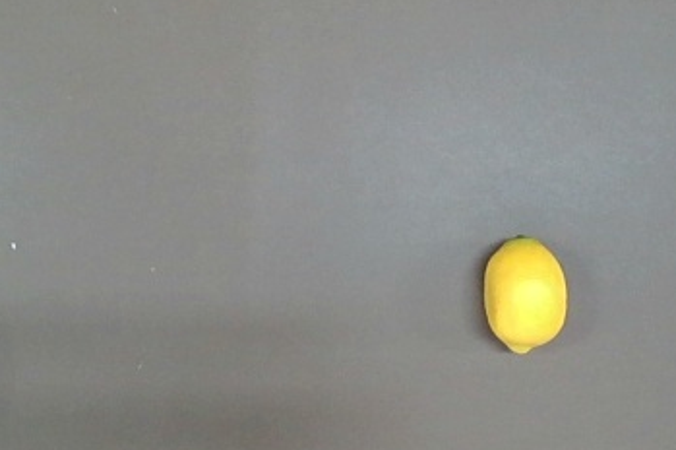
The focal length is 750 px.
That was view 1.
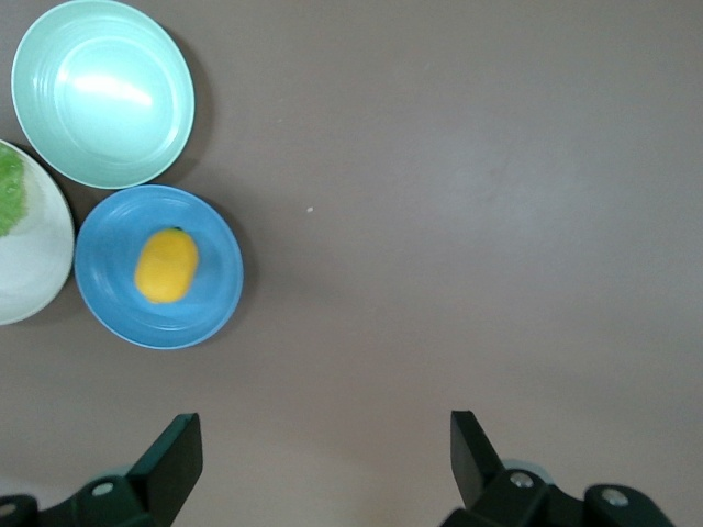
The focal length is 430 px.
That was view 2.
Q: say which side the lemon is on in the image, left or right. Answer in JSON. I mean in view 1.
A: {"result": "right"}
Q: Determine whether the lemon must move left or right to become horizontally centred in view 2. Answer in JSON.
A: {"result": "right"}
